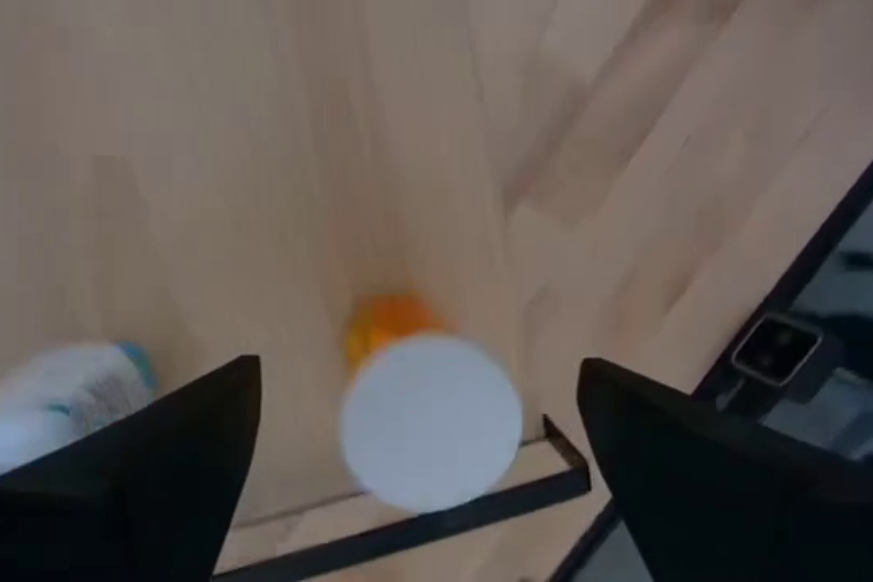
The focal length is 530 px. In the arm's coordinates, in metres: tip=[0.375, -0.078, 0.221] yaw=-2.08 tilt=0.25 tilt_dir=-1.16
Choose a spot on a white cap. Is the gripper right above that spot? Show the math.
White cap: pixel (427, 416)
Where the gripper would land: (416, 366)
Error right in the picture ≈ 0.003 m
Error up in the picture ≈ -0.013 m
Picture right, in the arm's axes = (cos(yaw), sin(yaw)) = (cos(-2.08), sin(-2.08)) = (-0.487, -0.873)
Picture up, in the arm's axes = (-sin(yaw), cos(yaw)) = (0.873, -0.487)
Move = error right * picture right + error up * picture up = 0.003 * (-0.487, -0.873) + (-0.013) * (0.873, -0.487) = (-0.013, 0.004) m
Target = tip + move = (0.375, -0.078) + (-0.013, 0.004) = (0.362, -0.074) m
Length of the move = sqrt((-0.013)^2 + 0.004^2) = 0.014 m
Lined up (within 0.02 m)? 0.014 < 0.02, so yes
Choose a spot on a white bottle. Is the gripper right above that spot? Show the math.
White bottle: pixel (25, 403)
Where the gripper would land: (416, 366)
Error right in the picture ≈ -0.096 m
Error up in the picture ≈ -0.010 m
Picture right, in the arm's axes = (cos(yaw), sin(yaw)) = (cos(-2.08), sin(-2.08)) = (-0.487, -0.873)
Picture up, in the arm's axes = (-sin(yaw), cos(yaw)) = (0.873, -0.487)
Move = error right * picture right + error up * picture up = -0.096 * (-0.487, -0.873) + (-0.010) * (0.873, -0.487) = (0.038, 0.089) m
Target = tip + move = (0.375, -0.078) + (0.038, 0.089) = (0.413, 0.011) m
Length of the move = sqrt(0.038^2 + 0.089^2) = 0.097 m
Lined up (within 0.02 m)? 0.097 >= 0.02, so no
